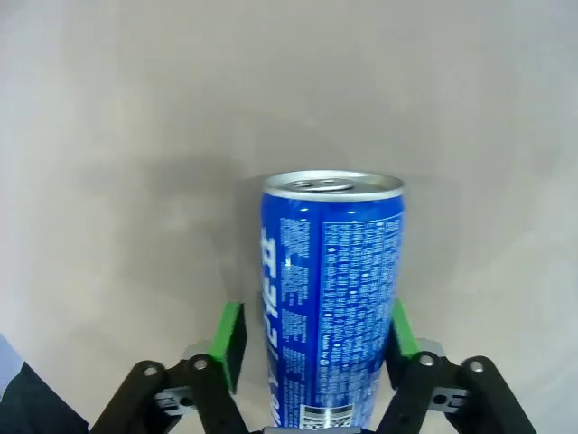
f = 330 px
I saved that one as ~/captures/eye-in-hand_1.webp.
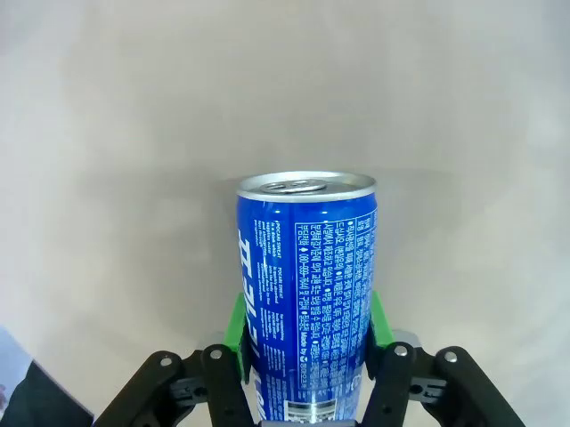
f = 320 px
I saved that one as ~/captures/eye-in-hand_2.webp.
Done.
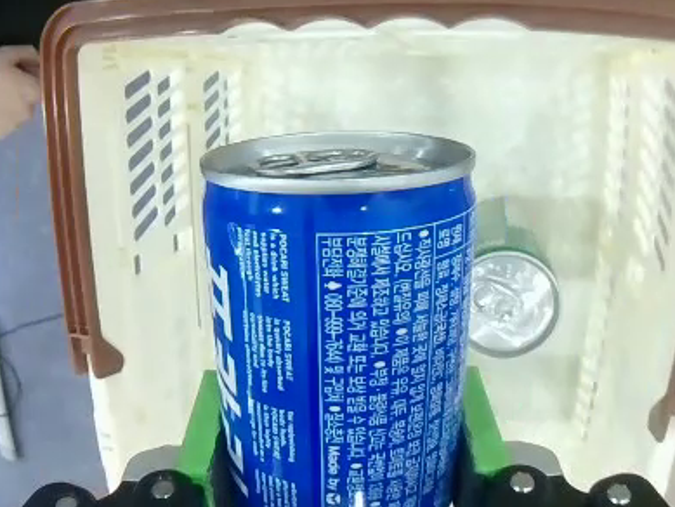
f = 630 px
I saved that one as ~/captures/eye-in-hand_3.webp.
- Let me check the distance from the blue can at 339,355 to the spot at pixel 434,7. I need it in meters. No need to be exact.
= 0.13
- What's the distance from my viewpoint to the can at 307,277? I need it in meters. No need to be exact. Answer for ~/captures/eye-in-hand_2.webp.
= 0.10
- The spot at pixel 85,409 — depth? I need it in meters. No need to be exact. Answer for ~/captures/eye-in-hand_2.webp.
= 0.23
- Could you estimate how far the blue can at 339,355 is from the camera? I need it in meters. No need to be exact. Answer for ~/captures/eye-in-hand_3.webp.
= 0.10
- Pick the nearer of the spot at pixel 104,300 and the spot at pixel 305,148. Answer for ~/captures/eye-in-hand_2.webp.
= spot at pixel 305,148
